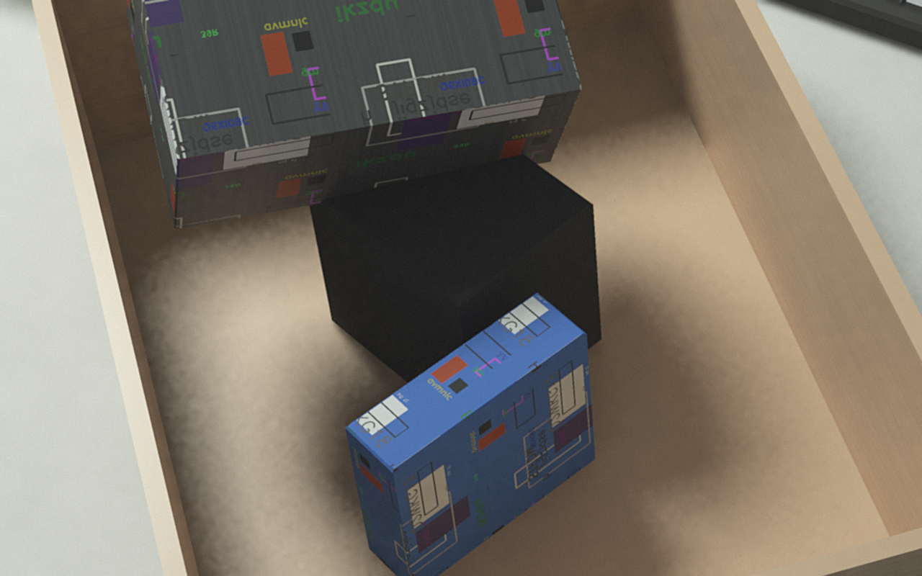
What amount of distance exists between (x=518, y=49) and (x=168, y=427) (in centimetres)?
20.9

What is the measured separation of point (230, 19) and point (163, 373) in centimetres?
17.0

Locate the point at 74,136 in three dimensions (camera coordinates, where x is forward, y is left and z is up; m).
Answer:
(0.884, 0.141, 0.055)

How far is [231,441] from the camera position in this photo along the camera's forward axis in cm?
93.5

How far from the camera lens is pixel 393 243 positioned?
2.906 feet

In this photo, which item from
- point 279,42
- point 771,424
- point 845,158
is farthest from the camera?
point 845,158

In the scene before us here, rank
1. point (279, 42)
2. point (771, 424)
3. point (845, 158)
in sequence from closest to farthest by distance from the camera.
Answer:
1. point (279, 42)
2. point (771, 424)
3. point (845, 158)

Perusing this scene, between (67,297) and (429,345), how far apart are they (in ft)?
0.574

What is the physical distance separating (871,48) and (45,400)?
0.384 meters

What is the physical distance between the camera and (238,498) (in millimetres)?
917

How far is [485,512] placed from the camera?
881 mm

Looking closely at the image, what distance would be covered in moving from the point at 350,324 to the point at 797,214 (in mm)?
184

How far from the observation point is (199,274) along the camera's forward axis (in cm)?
99.1

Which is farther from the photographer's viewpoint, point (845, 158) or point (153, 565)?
point (845, 158)

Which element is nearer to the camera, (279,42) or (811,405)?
(279,42)

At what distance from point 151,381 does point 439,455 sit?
0.529 feet

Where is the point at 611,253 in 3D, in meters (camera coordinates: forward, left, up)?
(0.980, -0.061, 0.014)

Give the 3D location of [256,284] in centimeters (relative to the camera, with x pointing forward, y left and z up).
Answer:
(98.5, 8.4, 0.1)

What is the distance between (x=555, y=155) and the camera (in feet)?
3.340

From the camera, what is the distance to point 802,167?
0.868 m

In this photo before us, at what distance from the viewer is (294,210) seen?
1.010 metres

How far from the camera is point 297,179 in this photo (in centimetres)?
87.8
